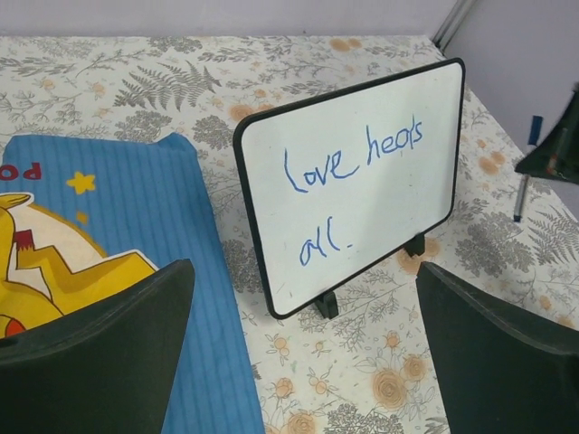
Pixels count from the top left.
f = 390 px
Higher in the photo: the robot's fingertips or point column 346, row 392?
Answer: The robot's fingertips
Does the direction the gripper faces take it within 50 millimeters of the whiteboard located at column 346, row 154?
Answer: No
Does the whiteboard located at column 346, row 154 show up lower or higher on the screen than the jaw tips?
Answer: Higher
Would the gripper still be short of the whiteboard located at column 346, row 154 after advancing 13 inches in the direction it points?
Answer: No
